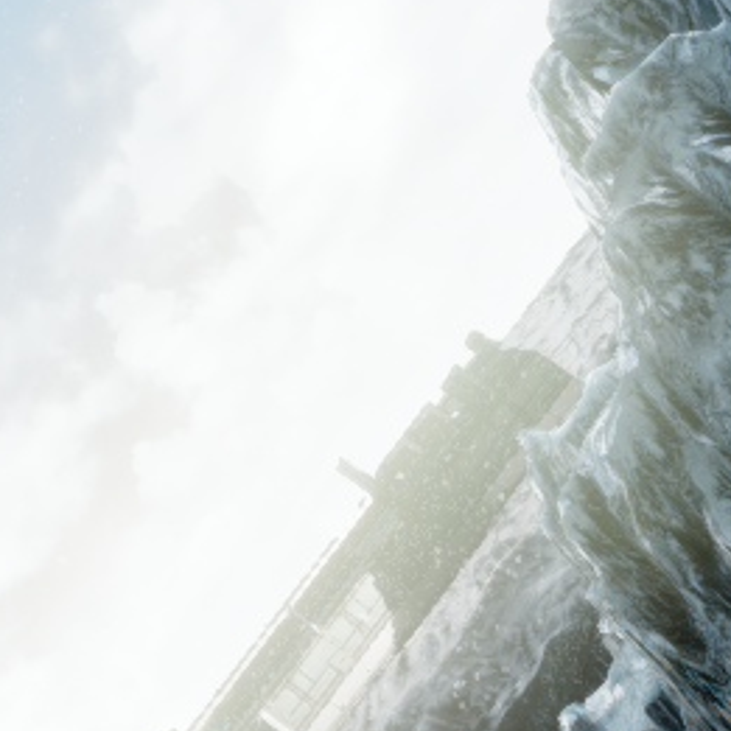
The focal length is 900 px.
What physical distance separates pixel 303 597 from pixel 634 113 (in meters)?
34.3

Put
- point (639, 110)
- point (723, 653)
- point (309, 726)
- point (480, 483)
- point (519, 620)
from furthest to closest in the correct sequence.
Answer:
point (480, 483) → point (309, 726) → point (519, 620) → point (639, 110) → point (723, 653)

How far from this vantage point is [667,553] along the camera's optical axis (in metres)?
5.05

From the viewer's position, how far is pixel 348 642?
35000 mm

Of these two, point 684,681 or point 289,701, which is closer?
point 684,681

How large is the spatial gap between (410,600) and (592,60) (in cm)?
3096

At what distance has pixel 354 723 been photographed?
3184 cm

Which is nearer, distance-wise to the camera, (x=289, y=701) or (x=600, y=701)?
(x=600, y=701)

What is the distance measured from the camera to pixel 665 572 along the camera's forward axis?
5.15 metres

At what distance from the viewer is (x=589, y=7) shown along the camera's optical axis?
277 inches

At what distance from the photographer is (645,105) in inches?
234

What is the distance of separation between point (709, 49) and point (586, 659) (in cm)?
921

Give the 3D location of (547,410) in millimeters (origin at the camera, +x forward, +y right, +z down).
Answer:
(38181, 6930, 2101)

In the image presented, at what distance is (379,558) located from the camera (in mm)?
36061

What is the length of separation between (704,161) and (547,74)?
9.75 ft

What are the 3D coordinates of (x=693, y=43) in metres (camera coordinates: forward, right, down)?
(5.78, 1.73, -1.71)

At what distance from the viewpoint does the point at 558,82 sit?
7.81 m

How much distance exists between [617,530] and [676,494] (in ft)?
1.67

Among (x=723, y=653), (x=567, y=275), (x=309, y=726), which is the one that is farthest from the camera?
(x=567, y=275)

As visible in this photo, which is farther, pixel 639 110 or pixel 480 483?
pixel 480 483

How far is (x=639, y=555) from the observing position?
5.28 m

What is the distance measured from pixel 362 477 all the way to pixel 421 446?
5.07 metres

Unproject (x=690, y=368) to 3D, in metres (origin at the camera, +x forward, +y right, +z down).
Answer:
(5.09, 1.61, 0.07)
